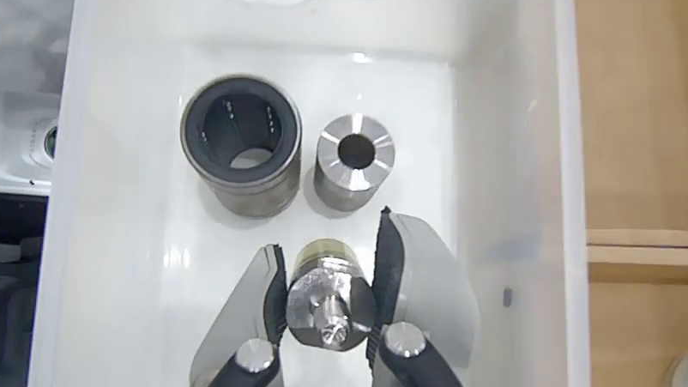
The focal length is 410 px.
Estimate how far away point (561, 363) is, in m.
0.153
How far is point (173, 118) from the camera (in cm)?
24.1
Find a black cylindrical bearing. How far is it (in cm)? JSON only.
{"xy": [242, 130], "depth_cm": 21.1}
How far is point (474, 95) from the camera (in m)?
0.242
